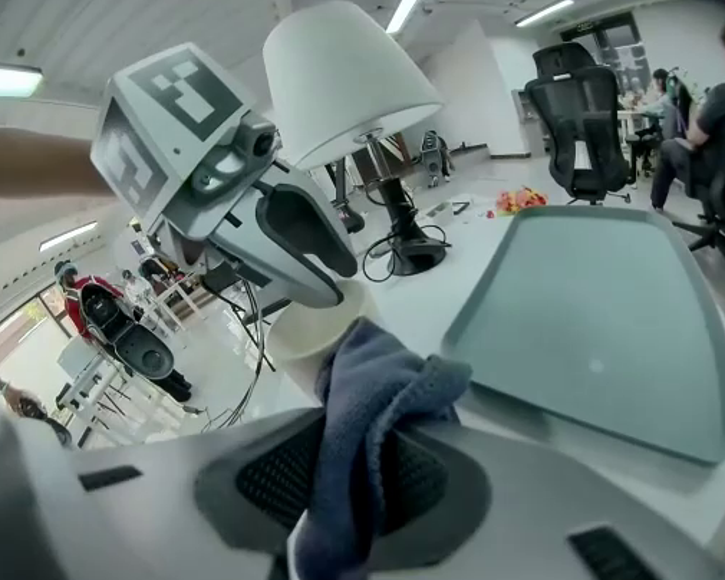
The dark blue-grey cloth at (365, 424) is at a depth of 0.083 m.
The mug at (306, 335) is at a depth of 0.168 m.
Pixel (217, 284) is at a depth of 1.007 m.
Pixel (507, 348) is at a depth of 0.162 m.
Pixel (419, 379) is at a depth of 0.091 m.
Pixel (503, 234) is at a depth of 0.306 m.
